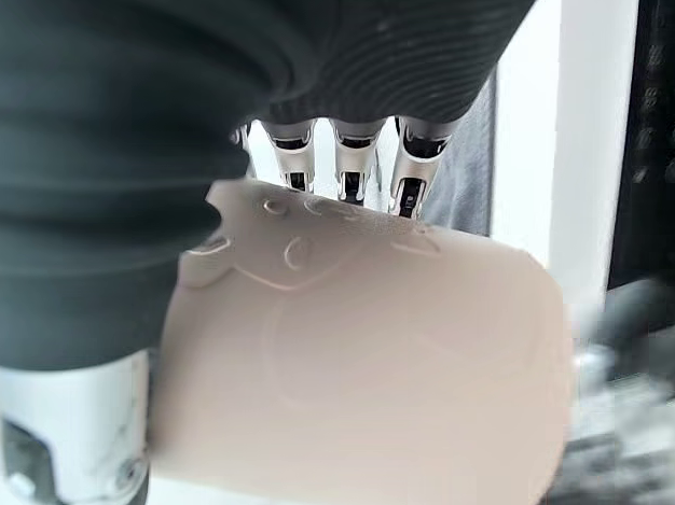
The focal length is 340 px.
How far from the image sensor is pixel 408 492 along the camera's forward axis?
0.09 meters

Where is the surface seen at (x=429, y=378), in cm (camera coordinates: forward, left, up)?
(8.0, -2.2, -3.0)

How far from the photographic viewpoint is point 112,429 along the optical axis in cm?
6.4

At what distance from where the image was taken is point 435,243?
0.312 feet

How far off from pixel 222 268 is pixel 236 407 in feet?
0.11

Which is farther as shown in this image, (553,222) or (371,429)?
(553,222)

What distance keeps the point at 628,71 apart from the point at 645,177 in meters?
0.08

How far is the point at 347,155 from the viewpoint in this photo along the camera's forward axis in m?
0.13

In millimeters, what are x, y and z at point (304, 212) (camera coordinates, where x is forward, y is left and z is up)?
(96, 9, 11)

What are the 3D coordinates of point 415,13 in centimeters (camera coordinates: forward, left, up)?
(6.4, -1.4, 4.3)

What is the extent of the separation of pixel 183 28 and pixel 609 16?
26.2cm

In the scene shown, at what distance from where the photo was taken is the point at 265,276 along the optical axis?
84 mm

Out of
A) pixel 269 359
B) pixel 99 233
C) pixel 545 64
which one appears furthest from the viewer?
pixel 545 64

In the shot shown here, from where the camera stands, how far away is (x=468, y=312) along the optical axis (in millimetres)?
85

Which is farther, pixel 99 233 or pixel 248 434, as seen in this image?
pixel 248 434

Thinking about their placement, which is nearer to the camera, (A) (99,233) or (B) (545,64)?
(A) (99,233)

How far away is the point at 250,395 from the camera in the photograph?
7.9 cm

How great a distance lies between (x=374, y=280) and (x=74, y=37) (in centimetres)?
7.0

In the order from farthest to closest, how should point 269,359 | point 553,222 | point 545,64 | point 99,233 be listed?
point 553,222 > point 545,64 > point 269,359 > point 99,233

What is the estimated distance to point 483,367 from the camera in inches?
3.26

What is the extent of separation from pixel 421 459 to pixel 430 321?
1.37 inches

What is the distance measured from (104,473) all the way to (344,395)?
5.2 cm

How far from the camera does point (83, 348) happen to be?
0.188ft
